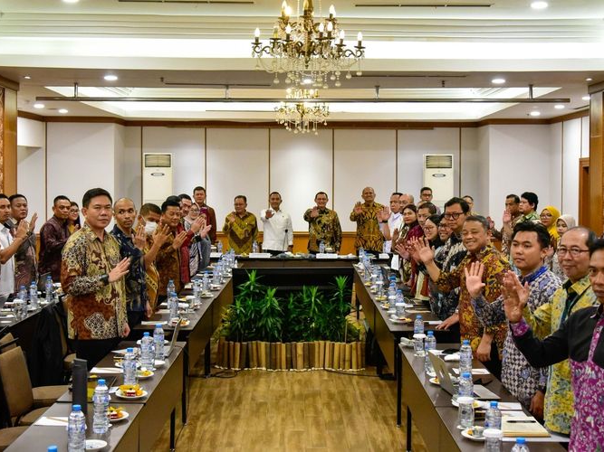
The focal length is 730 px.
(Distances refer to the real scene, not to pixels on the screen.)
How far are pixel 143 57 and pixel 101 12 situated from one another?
2.11ft

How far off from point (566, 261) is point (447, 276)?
1.95 metres

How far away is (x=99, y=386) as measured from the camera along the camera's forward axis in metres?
3.18

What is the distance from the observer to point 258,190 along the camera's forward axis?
47.5ft

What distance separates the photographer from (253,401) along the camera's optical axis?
637 cm

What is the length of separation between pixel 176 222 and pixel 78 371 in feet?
11.8

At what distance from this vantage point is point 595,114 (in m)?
9.32

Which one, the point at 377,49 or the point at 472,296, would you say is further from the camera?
the point at 377,49

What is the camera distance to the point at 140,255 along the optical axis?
525 centimetres

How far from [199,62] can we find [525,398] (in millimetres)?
5769

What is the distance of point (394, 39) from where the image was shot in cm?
825

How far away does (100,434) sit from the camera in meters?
3.05

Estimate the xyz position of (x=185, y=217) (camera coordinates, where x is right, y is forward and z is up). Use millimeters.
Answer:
(-1475, 9252, 109)

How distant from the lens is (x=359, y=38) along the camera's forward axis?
6.13 metres

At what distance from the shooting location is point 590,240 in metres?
3.20

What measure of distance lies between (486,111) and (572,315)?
11089 mm

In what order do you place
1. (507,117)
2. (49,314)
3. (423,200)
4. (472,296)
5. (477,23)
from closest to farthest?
(472,296) → (49,314) → (477,23) → (423,200) → (507,117)

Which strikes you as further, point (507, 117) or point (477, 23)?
point (507, 117)

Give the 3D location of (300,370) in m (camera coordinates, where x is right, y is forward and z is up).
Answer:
(-0.02, 7.43, -1.46)

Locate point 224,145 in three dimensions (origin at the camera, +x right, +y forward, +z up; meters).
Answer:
(-1.54, 14.49, 1.58)

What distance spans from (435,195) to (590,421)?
38.9ft

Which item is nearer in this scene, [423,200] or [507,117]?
[423,200]

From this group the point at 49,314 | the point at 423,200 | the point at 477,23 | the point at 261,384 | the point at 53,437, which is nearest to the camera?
the point at 53,437
